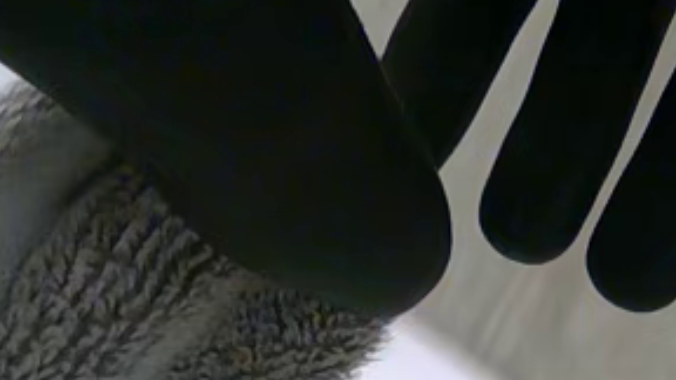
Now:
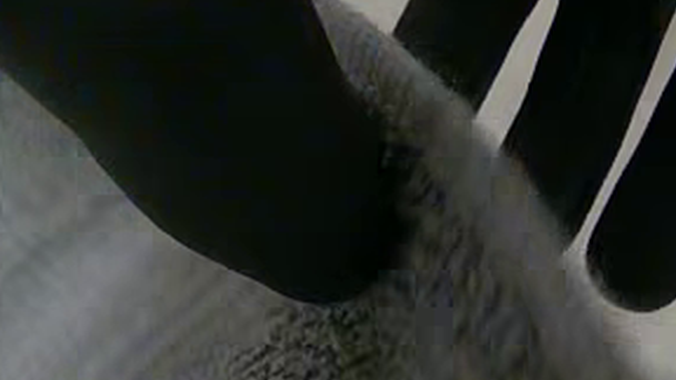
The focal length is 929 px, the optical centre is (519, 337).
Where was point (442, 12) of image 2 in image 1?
on the gripper
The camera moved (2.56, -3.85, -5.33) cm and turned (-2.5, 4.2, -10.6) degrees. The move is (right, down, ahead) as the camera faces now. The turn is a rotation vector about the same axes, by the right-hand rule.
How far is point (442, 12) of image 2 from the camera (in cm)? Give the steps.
Match in image 1: it moves with the camera, so can't triangulate
Depth: about 14.4 cm
